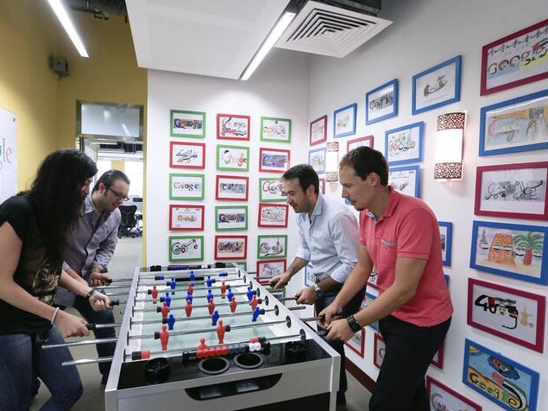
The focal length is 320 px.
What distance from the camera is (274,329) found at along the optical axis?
1.67 m

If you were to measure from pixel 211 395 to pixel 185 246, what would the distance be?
2.62 metres

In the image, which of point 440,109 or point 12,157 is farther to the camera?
point 12,157

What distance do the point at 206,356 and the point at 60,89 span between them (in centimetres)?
412

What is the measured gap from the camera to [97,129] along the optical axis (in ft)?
13.3

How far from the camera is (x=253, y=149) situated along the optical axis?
12.3 ft

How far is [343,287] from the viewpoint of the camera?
77.3 inches

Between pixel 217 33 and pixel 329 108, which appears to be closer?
pixel 217 33

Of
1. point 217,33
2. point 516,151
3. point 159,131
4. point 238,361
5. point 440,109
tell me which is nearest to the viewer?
point 238,361

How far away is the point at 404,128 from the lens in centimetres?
239

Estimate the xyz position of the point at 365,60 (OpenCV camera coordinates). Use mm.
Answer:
(804, -1281, 2866)

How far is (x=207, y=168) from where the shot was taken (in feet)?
11.8

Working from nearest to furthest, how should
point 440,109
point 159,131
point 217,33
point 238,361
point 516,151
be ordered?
point 238,361
point 516,151
point 440,109
point 217,33
point 159,131

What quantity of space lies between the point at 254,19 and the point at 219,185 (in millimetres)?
1809

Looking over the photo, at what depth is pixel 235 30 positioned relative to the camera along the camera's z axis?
8.06 feet

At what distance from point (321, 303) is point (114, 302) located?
1457 millimetres

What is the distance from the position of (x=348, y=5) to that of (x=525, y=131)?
144cm

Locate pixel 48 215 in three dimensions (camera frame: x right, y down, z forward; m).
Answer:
(-0.96, 0.04, 1.29)

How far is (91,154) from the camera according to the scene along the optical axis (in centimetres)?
591

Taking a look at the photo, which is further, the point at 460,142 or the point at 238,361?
the point at 460,142

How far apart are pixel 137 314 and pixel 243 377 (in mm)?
889

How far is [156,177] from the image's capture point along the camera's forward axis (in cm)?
344

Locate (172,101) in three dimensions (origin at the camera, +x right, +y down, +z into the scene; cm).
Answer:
(-113, -115, 344)
